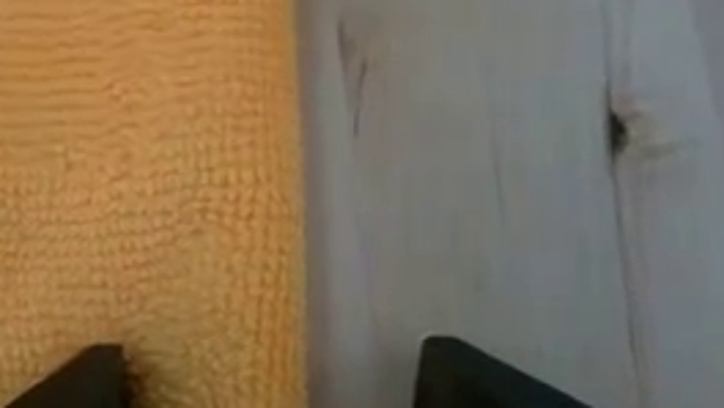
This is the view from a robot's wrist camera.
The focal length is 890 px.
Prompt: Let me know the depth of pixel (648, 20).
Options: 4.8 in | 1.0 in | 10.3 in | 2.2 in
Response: 4.8 in

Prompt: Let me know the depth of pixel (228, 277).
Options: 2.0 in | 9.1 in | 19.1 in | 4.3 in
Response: 4.3 in

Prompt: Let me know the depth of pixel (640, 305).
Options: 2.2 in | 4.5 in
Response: 4.5 in

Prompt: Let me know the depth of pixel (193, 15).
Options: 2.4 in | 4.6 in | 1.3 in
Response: 4.6 in

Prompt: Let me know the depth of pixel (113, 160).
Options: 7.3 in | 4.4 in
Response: 4.4 in

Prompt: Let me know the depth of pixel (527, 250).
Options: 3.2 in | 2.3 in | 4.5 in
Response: 4.5 in

